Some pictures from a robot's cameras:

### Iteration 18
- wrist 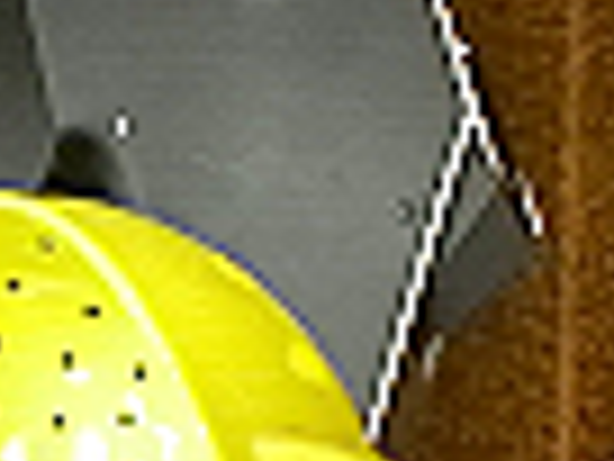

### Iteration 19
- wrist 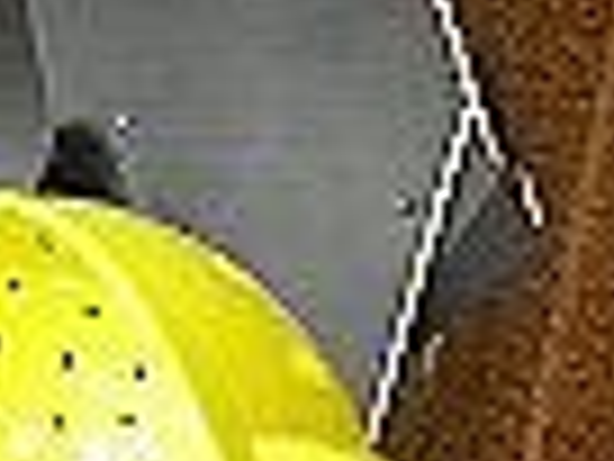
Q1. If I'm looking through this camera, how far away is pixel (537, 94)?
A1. 69.4 cm

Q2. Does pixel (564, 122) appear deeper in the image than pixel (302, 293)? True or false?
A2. true

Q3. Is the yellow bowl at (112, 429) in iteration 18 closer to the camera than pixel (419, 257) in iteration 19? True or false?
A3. true

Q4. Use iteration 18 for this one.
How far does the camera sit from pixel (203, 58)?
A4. 44.6 cm

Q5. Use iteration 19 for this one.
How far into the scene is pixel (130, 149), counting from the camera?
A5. 45.1 cm

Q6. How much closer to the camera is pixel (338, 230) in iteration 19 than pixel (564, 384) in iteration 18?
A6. 26.7 cm

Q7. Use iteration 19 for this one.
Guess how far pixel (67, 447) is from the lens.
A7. 19.6 cm

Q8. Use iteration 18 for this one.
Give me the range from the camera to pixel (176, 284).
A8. 14.7 cm

